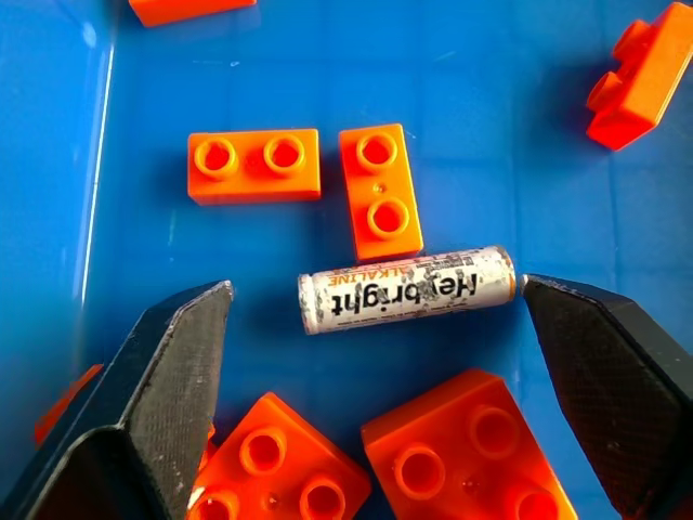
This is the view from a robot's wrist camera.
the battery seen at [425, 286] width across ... 0.5 inches
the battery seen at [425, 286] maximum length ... 1.8 inches
